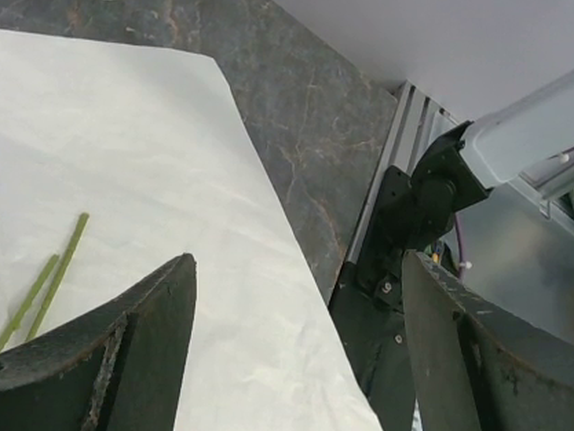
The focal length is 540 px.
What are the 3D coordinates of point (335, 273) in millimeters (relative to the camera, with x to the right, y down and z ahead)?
(50, 59, 555)

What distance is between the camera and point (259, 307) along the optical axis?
483 mm

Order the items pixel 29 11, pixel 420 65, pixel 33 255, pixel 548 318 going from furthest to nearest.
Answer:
pixel 420 65
pixel 548 318
pixel 29 11
pixel 33 255

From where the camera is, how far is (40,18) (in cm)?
51.9

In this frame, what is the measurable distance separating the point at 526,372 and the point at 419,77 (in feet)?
2.652

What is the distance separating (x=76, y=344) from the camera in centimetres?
8.6

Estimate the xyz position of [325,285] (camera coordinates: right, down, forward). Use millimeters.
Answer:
(39, 70, 540)

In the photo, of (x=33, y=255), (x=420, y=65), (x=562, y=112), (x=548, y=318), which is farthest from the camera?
(x=420, y=65)

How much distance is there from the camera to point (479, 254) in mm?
695

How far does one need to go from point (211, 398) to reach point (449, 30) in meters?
0.602

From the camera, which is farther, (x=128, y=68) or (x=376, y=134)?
(x=376, y=134)

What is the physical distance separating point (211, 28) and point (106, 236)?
0.323m

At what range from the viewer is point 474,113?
0.846 metres

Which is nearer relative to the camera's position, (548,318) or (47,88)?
(47,88)

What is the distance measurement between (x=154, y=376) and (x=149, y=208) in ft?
1.255

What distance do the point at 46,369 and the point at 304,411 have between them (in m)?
0.408

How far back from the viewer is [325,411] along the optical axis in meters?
0.462

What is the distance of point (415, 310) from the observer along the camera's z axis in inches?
5.19

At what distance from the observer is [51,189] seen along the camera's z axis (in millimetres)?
438

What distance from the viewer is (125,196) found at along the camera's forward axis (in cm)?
47.0

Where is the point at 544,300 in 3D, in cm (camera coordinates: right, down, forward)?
(34.7, 11.5, 71.7)

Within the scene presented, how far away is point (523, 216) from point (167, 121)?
21.78 inches

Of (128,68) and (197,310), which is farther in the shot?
(128,68)
